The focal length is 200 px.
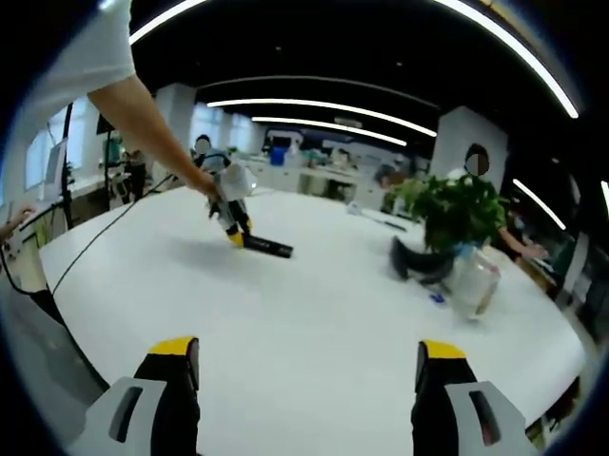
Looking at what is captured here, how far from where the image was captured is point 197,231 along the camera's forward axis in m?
0.512

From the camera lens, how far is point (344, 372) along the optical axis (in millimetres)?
218

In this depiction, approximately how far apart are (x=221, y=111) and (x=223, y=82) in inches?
38.22

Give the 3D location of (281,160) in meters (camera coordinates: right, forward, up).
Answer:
(-0.411, 3.007, 1.343)

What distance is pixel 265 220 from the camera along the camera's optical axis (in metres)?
0.662

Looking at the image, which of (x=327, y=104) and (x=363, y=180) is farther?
(x=327, y=104)

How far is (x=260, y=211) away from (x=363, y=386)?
666 mm

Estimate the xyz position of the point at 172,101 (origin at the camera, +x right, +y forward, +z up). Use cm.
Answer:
(-240.7, 231.1, 256.9)

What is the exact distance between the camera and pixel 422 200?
0.496 meters

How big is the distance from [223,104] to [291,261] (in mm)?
4794

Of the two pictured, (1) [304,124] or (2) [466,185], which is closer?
(2) [466,185]

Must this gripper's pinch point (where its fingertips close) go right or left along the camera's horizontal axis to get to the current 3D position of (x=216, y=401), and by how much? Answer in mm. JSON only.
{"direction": "left", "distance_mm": 110}

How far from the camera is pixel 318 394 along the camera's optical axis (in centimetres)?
18.6

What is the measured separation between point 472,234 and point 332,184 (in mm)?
3082

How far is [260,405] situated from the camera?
0.162 m

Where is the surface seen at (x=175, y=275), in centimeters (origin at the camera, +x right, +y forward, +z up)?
(-25.4, 32.7, -6.2)

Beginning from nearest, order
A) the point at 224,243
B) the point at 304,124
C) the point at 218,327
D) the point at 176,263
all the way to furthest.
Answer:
the point at 218,327 < the point at 176,263 < the point at 224,243 < the point at 304,124

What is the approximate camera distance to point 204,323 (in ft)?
0.822

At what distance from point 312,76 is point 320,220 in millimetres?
3354

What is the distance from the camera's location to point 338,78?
2525 mm

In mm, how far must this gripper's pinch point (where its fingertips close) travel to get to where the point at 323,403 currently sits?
135

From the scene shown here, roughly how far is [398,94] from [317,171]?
217.4cm

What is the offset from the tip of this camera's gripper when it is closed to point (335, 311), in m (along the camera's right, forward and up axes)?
(0.037, 0.199, -0.059)

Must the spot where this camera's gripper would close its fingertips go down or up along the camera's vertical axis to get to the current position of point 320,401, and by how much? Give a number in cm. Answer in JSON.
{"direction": "down", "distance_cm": 12.5}

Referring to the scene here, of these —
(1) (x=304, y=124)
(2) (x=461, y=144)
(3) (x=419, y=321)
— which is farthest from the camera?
(1) (x=304, y=124)

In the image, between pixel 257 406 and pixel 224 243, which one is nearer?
pixel 257 406

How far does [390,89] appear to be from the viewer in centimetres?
241.8
